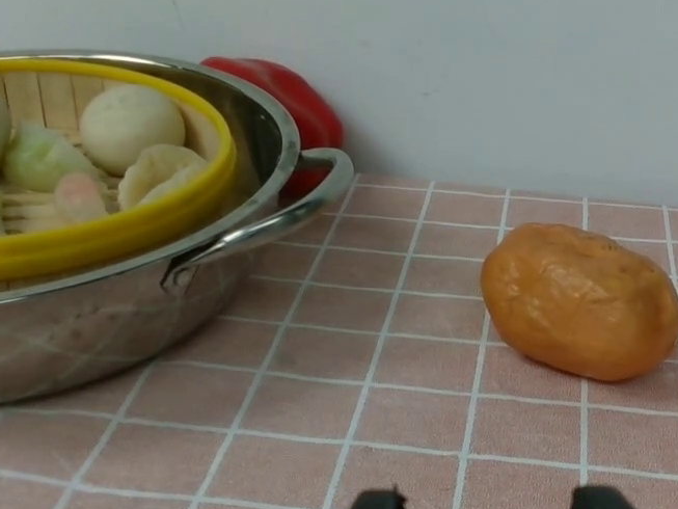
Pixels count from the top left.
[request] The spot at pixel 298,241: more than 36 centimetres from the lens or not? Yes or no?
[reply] Yes.
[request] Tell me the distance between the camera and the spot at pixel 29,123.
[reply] 52.7 centimetres.
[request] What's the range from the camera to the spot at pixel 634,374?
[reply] 39.8 centimetres.
